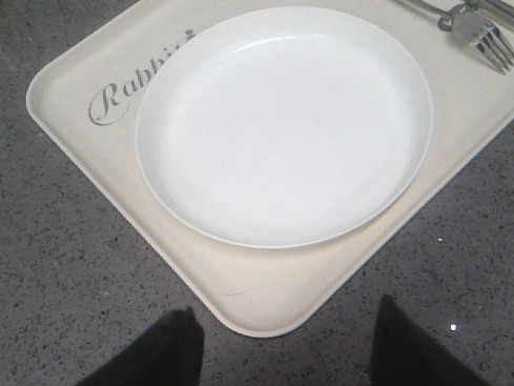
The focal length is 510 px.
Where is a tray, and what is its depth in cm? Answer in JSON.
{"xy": [263, 291], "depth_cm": 29.1}
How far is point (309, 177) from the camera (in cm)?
31.9
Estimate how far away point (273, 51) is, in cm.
36.9
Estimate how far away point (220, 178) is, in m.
0.326
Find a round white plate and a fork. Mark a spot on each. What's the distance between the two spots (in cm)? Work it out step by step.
Round white plate: pixel (284, 125), depth ≈ 34.0 cm
Fork: pixel (473, 31), depth ≈ 35.2 cm
Gap across the image ≈ 14.4 cm
Depth gap = 35.2 - 34.0 = 1.2 cm
Total distance = √(gap across the image² + depth gap²) = √(14.4² + 1.2²) = 14.4 cm
